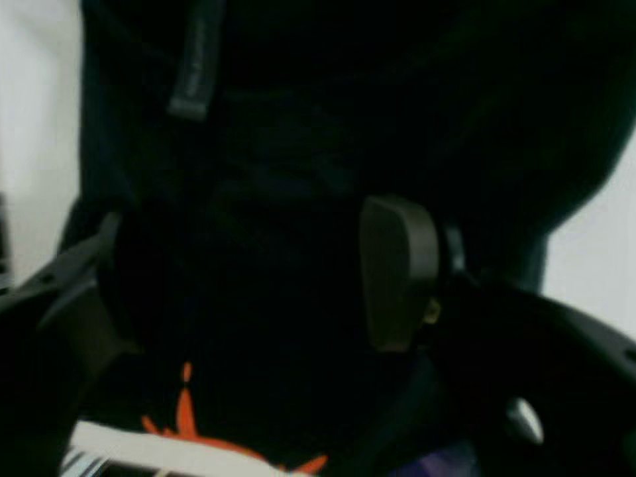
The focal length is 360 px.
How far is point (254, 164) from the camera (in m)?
0.14
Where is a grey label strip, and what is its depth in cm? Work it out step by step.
Location: (196, 59)
Edges: (182, 54), (218, 62)
Span in pixels = sqrt((218 - 182)^2 + (62 - 54)^2) = 37 px
Actual span: about 1.3 cm
Depth = focal length * actual span / span in pixels = 360 * 1.3 / 37 = 12.6 cm
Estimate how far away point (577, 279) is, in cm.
13.2
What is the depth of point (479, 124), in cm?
12.2
